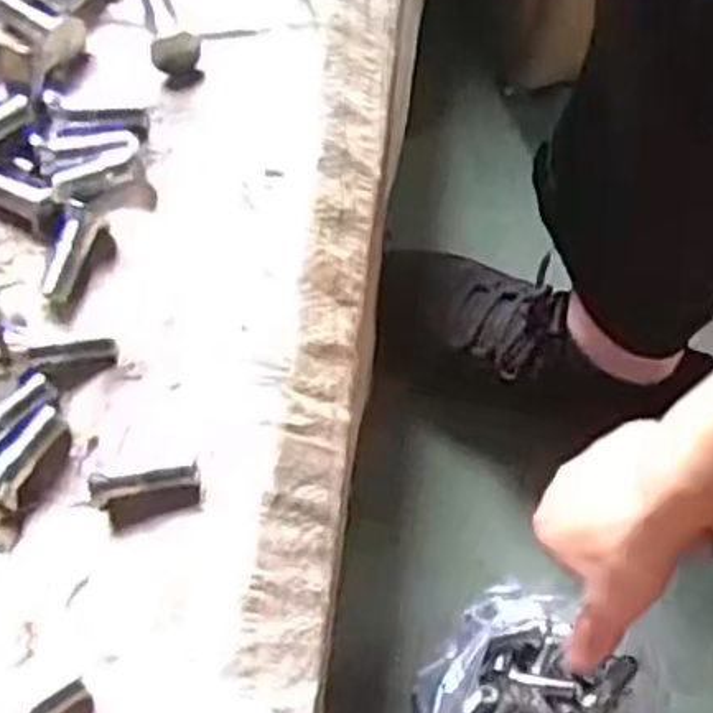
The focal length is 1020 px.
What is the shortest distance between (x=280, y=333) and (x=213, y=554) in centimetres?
8.4

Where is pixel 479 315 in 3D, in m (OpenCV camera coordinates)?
(0.077, -0.025, 0.632)

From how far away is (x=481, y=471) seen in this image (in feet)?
2.26

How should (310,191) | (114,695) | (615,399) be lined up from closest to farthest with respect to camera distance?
1. (114,695)
2. (310,191)
3. (615,399)

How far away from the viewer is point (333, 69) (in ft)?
1.41

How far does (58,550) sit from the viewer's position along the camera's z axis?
355 mm

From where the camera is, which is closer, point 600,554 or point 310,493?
point 310,493

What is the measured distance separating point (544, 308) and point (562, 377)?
48mm

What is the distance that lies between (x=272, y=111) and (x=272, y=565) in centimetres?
17.7

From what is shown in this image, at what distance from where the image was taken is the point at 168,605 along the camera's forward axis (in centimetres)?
34.3

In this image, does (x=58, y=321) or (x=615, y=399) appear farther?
(x=615, y=399)

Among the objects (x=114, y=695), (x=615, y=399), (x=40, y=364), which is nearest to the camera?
(x=114, y=695)

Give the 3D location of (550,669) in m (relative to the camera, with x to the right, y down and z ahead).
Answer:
(0.106, 0.172, 0.544)

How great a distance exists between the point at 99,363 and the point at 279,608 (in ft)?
0.35

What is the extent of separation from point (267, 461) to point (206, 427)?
2.5cm

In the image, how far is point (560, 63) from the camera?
0.70m

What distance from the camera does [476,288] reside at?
648 millimetres

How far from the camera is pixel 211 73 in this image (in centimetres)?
41.7

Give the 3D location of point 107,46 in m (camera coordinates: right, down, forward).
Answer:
(-0.098, -0.123, 0.428)

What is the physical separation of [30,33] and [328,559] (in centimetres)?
23.3

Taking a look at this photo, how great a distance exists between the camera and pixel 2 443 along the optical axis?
35.9 cm

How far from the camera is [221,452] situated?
0.36 m

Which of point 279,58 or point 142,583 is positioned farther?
point 279,58
